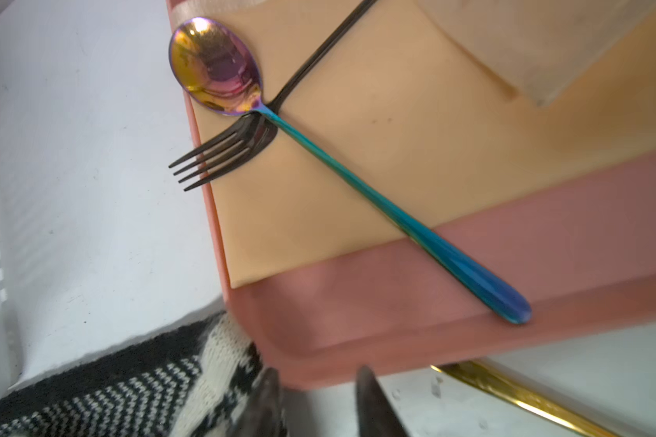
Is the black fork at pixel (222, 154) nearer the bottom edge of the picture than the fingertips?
No.
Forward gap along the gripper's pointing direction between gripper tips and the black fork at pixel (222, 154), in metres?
Depth-wise, along the approach, the black fork at pixel (222, 154) lies in front of the fingers by 0.086 metres.
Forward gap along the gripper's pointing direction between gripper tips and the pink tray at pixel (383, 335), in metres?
Depth-wise, along the approach, the pink tray at pixel (383, 335) lies in front of the fingers by 0.026 metres.
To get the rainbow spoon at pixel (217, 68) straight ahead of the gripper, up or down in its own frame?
In the tool frame, pointing straight at the rainbow spoon at pixel (217, 68) requires the gripper to move up.
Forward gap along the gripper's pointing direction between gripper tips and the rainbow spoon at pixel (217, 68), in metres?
Depth-wise, along the approach, the rainbow spoon at pixel (217, 68) lies in front of the fingers by 0.098 metres.
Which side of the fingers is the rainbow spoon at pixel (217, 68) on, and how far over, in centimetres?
Relative to the jaws, the side-to-side position of the rainbow spoon at pixel (217, 68) is 5.2 centimetres to the left.
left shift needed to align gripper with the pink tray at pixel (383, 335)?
No
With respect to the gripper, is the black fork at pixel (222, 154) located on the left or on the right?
Measured against the claw, the black fork at pixel (222, 154) lies left.
